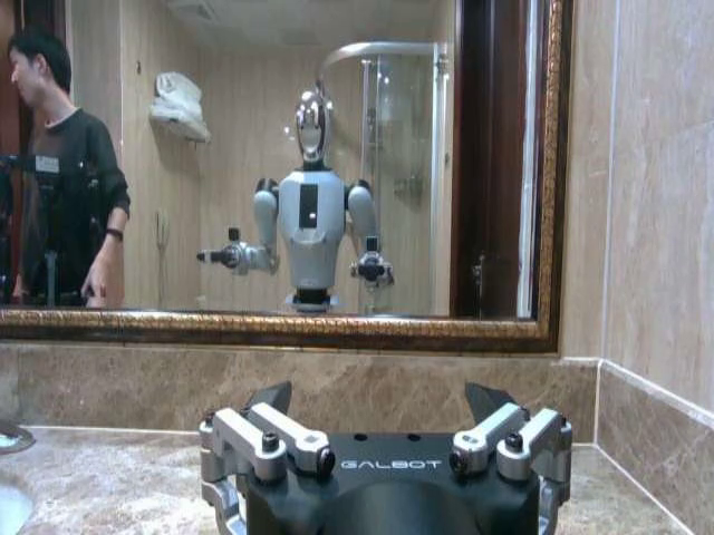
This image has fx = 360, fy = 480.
From the camera's point of view, how much farther is the spot at pixel (367,59) than the spot at pixel (639,475)? (Unit: m) Leave out the unit. Answer: 1.8
From the camera's point of view, how much farther is the spot at pixel (434,28) than the spot at pixel (615,210)? (Unit: m) Leave out the unit. Answer: 2.0
From the camera's point of view, how much farther is the spot at pixel (238,203) than the spot at pixel (632,123)? (Unit: m) Leave out the unit. Answer: 2.2
How far does the camera sit from the spot at pixel (241,172)? (Unit: m) Leave out the unit. Answer: 2.8
How far from the spot at pixel (632,123) is the spot at pixel (238,203)? (Unit: m) Leave out the unit. Answer: 2.6
